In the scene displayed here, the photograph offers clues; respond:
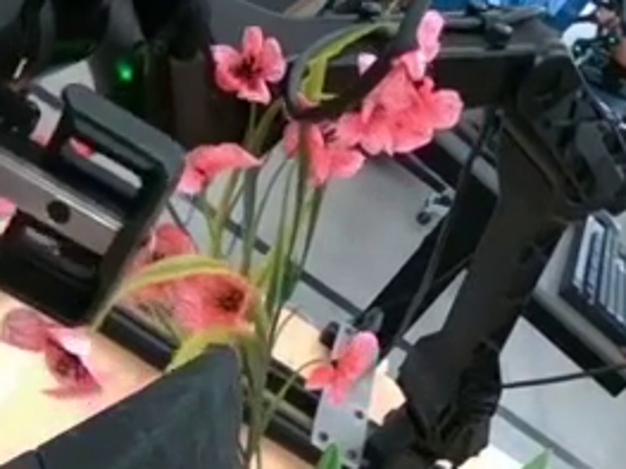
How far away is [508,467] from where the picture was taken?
2.628 ft

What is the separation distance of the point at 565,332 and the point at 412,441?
1.635 ft

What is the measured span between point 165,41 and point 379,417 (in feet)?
1.77

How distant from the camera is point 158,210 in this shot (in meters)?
0.20

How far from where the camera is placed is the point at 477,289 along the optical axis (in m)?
0.57

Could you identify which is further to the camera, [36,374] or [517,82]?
[36,374]

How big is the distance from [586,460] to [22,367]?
236.6cm

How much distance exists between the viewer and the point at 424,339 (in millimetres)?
636

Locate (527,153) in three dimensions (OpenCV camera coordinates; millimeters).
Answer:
(129, -49, 451)

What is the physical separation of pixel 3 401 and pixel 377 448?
1.000 ft

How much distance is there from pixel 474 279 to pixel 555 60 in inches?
8.29

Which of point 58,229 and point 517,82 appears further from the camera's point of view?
point 517,82

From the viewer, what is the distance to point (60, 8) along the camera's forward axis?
10.44 inches

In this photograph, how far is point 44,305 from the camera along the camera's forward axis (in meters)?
0.21

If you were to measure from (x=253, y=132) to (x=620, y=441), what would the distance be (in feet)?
9.23

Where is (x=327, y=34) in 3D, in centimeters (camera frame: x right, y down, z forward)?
(0.8, -9.2, 35.6)

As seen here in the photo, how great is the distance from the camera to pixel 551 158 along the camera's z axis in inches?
16.90

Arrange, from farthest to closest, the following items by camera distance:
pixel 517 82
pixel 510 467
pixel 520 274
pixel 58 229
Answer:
pixel 510 467 > pixel 520 274 > pixel 517 82 > pixel 58 229

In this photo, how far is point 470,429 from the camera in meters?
0.64

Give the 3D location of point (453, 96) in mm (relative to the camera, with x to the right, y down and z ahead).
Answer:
(68, -66, 366)

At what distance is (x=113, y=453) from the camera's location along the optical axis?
7.6 cm

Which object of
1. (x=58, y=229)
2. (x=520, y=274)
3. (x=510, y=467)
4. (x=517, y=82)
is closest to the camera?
(x=58, y=229)

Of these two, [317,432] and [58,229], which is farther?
[317,432]
